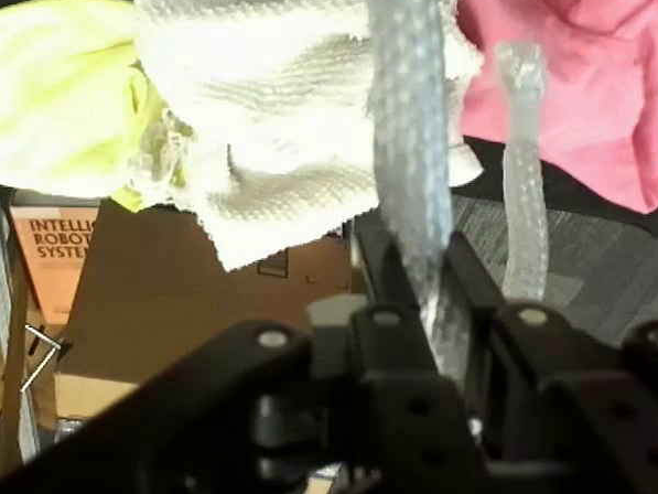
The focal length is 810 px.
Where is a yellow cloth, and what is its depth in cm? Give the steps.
Location: (40, 66)
Edges: (20, 4), (76, 196)
Apparent size = √((76 − 20)² + (196 − 4)²) = 200 px
True size ≈ 11.4 cm
Depth = focal length × true size ÷ apparent size = 810 × 11.4 ÷ 200 = 46.2 cm
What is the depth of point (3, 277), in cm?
171.0
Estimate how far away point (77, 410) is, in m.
0.898
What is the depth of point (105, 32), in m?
0.455
